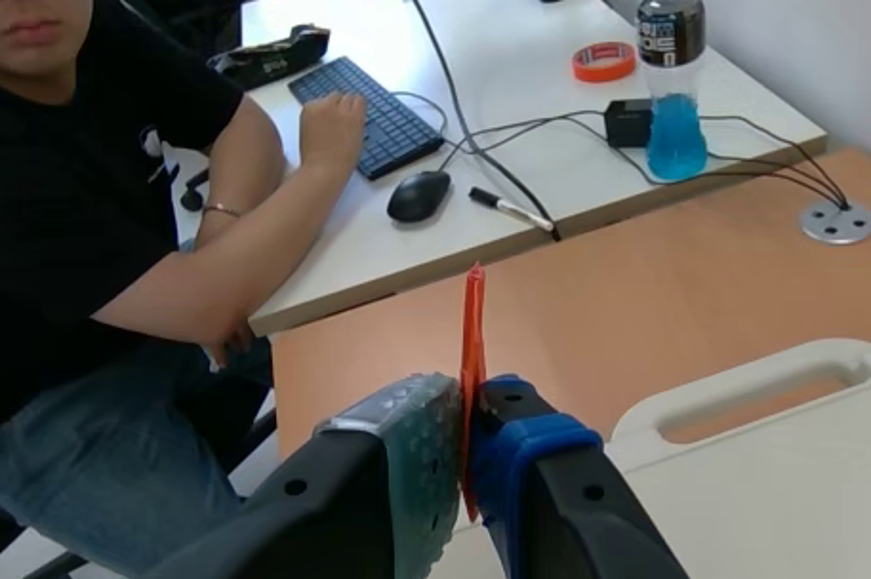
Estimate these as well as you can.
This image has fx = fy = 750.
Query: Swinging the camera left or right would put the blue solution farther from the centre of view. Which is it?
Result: Left.
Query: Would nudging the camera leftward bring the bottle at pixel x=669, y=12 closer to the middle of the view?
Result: No.
